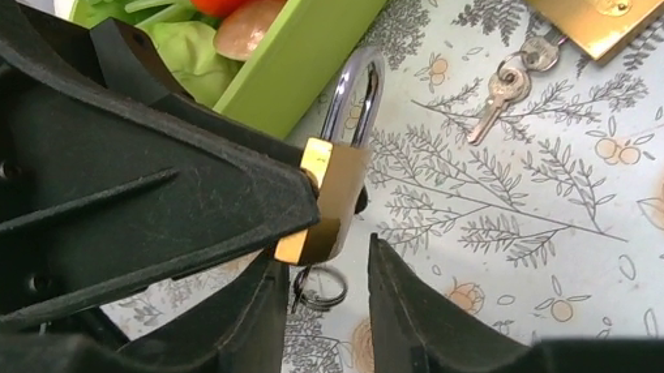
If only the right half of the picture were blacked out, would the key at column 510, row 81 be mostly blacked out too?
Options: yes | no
yes

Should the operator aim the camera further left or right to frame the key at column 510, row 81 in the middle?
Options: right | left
right

